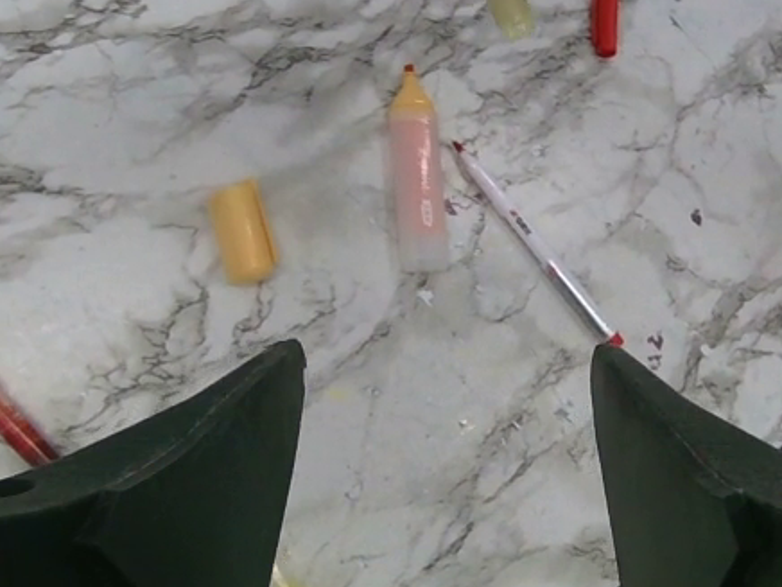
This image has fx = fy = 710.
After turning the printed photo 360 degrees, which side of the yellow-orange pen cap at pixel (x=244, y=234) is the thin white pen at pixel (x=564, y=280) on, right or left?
right
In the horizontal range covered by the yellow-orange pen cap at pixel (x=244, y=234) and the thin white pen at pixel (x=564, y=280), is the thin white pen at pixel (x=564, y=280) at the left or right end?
right
